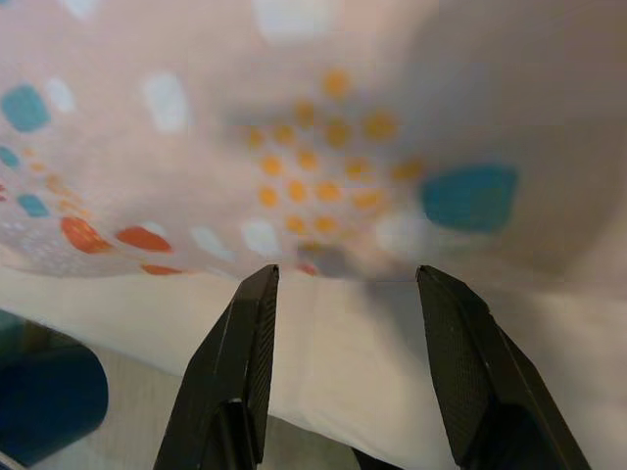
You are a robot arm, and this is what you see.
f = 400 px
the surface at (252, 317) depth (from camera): 3.3 inches
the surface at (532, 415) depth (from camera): 2.6 inches
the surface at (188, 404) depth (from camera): 2.7 inches
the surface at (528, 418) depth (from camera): 2.6 inches
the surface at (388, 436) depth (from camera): 8.5 inches
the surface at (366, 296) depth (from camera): 8.1 inches
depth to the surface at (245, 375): 2.8 inches
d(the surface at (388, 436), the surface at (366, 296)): 3.2 inches
